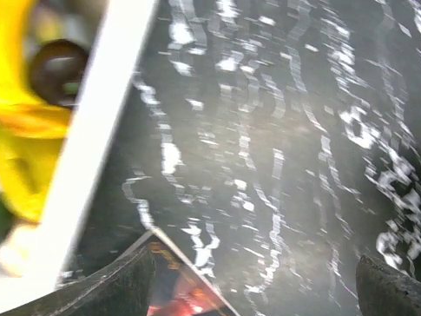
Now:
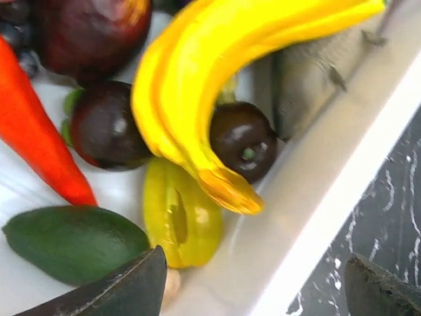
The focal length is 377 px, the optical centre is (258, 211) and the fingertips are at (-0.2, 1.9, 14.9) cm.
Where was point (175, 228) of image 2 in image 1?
[29, 182]
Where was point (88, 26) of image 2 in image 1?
out of view
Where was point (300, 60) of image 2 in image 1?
out of view
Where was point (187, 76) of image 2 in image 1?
out of view
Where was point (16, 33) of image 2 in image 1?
out of view
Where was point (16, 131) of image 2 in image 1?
out of view
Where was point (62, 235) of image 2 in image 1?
out of view
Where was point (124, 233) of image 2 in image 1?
out of view
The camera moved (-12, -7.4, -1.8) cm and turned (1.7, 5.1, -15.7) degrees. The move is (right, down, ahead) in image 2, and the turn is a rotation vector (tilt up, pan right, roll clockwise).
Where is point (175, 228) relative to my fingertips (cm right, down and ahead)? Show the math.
Match in image 1: (29, 182)
Lens distortion: small
With the camera's turn undone = (29, 182) rotated by (-1.7, -5.1, 15.7) degrees = (-2, 123)
Shift in x = -2 - 175 = -177 px
Pixels from centre = -2 - 258 = -260 px
Depth = (focal length * move right - pixels from centre * move ahead) / shift = (377 * (-12) - (-260) * (-1.8)) / (-177) = (-4524 - 468) / (-177) = -4992 / (-177) = 28.2 cm
Right of the camera = (x - centre x) * depth / focal length = (175 - 258) * 28.2 / 377 = -6.2 cm
Down from the camera = (y - centre y) * depth / focal length = (228 - 211) * 28.2 / 377 = 1.3 cm
Offset = (right, down, depth) - fingertips = (-6.2, 1.3, 28.2) - (-0.2, 1.9, 14.9) = (-6.0, -0.6, 13.3) cm
If I closed now, would that point be between the fingertips? no
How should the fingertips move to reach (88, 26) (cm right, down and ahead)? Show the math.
Match in image 1: out of view, so can't triangulate
Depth by eye ~ 23.1 cm
Right of the camera ~ -10.6 cm
Down from the camera ~ -11.5 cm
Offset = (right, down, depth) - fingertips = (-10.6, -11.5, 23.1) - (-0.2, 1.9, 14.9) = (-10.4, -13.4, 8.2) cm
If I closed now, would that point be between the fingertips? no
